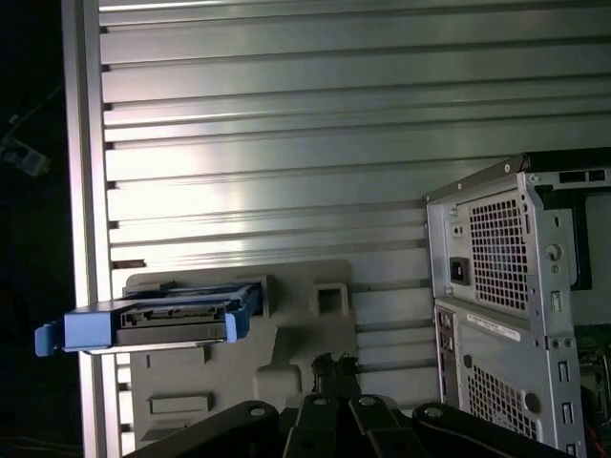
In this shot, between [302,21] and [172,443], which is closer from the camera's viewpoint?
[172,443]

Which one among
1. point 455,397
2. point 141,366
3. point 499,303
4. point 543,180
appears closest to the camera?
point 543,180

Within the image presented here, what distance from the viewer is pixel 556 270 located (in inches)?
8.12

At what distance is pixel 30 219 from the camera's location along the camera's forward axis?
3.873 ft

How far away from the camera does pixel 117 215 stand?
0.373 meters

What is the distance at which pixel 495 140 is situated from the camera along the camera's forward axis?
1.258 feet

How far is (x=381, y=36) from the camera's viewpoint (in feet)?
1.265

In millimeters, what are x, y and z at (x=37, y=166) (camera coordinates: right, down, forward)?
(-847, -212, 1181)

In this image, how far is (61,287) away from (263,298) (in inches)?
44.33

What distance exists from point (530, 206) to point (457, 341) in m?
0.151

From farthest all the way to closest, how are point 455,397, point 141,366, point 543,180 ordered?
1. point 141,366
2. point 455,397
3. point 543,180

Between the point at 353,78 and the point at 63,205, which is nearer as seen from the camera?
the point at 353,78

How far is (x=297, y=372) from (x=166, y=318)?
8.4cm

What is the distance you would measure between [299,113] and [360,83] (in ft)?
0.228

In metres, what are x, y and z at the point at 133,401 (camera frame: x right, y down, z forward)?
(-0.165, 0.160, 0.358)

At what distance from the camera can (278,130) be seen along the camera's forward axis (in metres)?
0.380

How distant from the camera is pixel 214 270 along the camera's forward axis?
0.367 m

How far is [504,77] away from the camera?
0.386 metres

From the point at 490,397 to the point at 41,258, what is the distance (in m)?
1.326

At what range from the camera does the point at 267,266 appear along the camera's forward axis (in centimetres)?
36.9

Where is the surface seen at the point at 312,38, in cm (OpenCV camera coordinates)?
(0.8, -20.0, 38.4)

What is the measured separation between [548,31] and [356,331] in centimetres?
36.8

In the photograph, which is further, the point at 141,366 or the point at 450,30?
the point at 450,30
